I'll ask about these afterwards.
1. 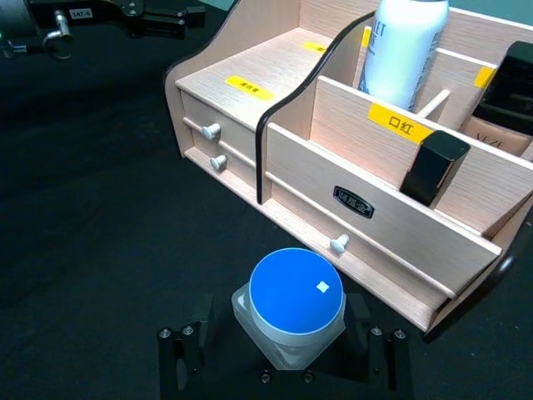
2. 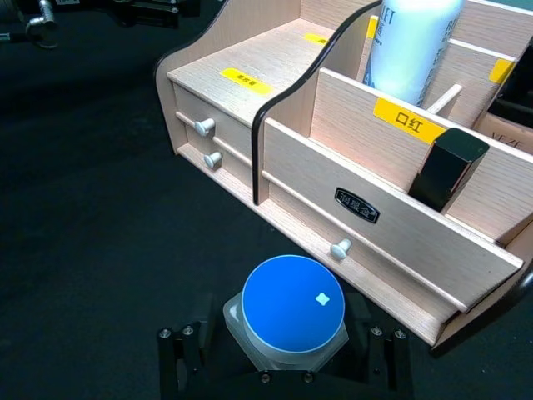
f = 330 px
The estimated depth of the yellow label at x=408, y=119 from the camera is 20.4 centimetres.
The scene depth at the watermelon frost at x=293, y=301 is 16.9 centimetres.
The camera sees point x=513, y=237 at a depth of 19.2 centimetres.
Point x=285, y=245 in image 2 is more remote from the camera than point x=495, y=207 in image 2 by 6.2 centimetres.
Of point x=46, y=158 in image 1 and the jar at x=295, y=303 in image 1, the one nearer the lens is the jar at x=295, y=303 in image 1.
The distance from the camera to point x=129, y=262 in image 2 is 24.5 centimetres.
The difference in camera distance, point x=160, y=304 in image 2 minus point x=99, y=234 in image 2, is -3.8 centimetres.
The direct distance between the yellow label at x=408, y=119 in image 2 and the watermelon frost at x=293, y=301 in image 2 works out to 13.2 centimetres.
